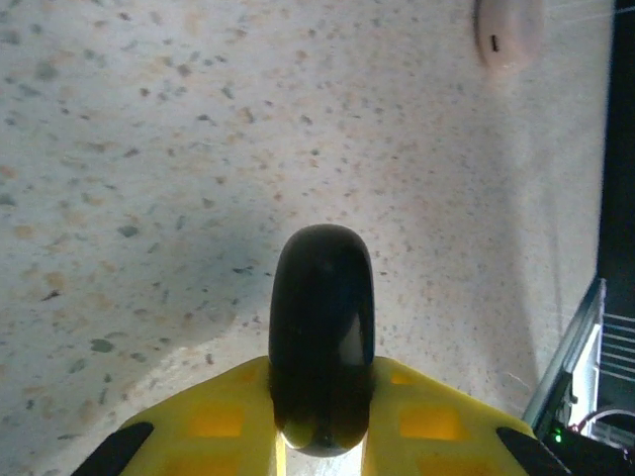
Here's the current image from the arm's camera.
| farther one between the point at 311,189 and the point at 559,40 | The point at 559,40 |
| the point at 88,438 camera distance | 8.9 cm |
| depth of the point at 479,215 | 23.1 cm |
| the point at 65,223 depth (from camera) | 8.0 cm |
